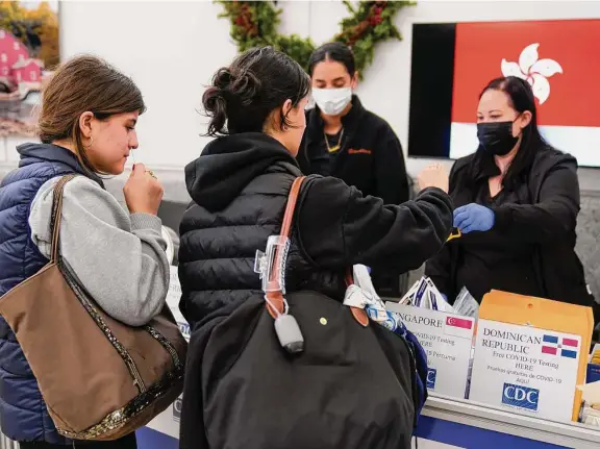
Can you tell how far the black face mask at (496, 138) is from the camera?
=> 3.1 meters.
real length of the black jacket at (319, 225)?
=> 0.6 meters.
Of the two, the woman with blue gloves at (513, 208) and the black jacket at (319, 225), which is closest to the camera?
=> The black jacket.
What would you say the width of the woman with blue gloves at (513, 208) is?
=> 0.4 meters.
